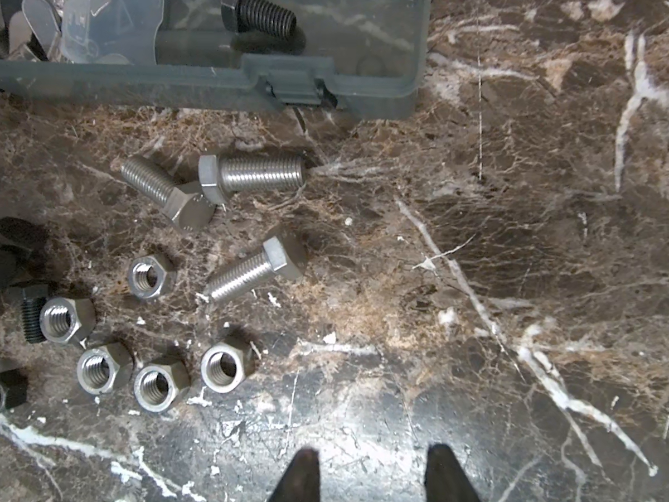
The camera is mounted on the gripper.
> What two moves in the plane perpendicular to the gripper's axis would put the TCP in line with the silver screw @ (282, 259) (centimeters)?
4.3 centimeters left; 0.6 centimeters up
> What two moves in the plane perpendicular to the gripper's axis would put the TCP in line with the black screw @ (249, 13) (centimeters)?
6.3 centimeters left; 10.4 centimeters up
> How far must the end effector move forward until its tips are level with the black screw @ (249, 13) (centimeters)?
15.4 centimeters
> How far forward is the silver screw @ (282, 259), measured from the fingertips along where the gripper points (centimeters)?
9.5 centimeters
> Straight-line distance, gripper fingertips to the black nut @ (0, 389) (centimeters)?
24.2 centimeters
